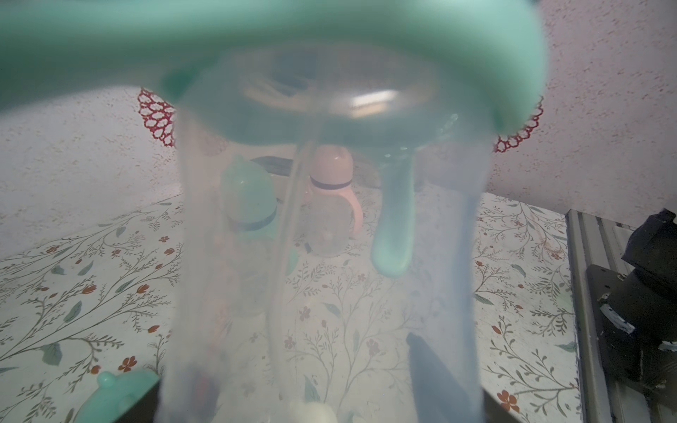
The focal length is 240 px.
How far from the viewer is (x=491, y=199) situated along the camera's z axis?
55.5 centimetres

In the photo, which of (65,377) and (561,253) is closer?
(65,377)

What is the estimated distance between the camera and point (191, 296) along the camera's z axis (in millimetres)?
322

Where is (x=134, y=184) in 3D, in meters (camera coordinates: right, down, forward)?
(-0.411, -0.051, 0.520)

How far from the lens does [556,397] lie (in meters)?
0.239

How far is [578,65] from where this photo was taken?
1.422 feet

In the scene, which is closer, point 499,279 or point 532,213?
point 499,279

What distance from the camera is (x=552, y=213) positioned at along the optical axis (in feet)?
1.683

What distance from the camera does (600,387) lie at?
9.74 inches

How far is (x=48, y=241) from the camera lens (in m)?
0.431

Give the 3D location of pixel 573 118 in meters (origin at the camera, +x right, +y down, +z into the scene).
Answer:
(0.502, -0.168, 0.469)

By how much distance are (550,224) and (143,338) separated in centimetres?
71.3

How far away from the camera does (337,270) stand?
1.101 ft

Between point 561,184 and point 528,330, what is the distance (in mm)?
402

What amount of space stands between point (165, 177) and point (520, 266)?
734 millimetres

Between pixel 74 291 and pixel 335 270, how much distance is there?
0.368 m

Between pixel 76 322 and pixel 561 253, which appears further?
pixel 561 253

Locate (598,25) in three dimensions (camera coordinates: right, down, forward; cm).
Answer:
(47.0, -29.0, 40.0)

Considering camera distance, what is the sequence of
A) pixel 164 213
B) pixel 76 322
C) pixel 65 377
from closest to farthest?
pixel 65 377
pixel 76 322
pixel 164 213

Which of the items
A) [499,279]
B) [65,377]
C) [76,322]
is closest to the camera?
[65,377]

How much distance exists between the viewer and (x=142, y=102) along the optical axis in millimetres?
488

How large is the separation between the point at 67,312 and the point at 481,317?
538 millimetres
